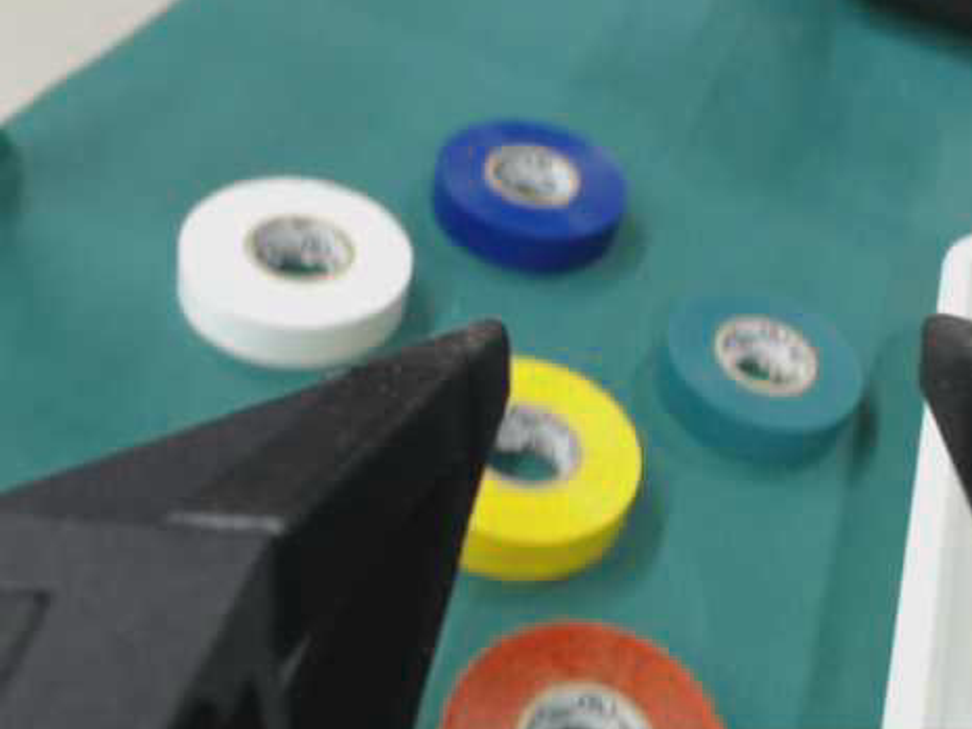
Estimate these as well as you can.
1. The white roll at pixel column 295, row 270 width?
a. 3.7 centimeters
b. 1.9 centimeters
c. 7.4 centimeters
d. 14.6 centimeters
c
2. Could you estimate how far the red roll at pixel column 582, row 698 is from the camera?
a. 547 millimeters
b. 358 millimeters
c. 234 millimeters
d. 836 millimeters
b
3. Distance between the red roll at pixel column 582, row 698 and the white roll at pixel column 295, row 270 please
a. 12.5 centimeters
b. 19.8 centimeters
b
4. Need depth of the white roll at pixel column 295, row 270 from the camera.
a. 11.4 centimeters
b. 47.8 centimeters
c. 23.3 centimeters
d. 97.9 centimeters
b
